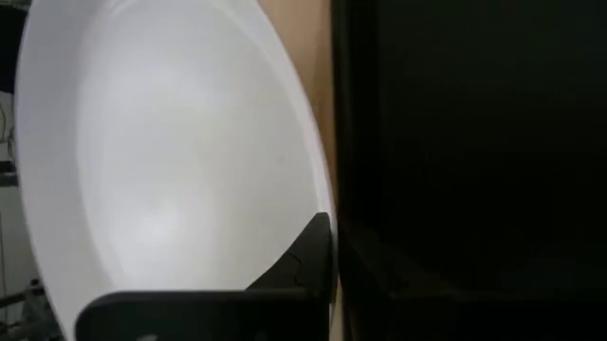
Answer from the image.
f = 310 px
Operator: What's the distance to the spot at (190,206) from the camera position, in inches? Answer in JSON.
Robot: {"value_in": 7.4}
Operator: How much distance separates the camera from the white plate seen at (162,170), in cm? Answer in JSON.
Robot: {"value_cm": 19.5}
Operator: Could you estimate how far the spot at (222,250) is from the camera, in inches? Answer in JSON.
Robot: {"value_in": 6.9}
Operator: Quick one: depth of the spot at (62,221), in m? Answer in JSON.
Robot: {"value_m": 0.210}
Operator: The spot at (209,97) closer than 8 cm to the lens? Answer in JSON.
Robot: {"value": false}
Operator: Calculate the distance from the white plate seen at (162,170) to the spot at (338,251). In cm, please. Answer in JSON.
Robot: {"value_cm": 14.6}
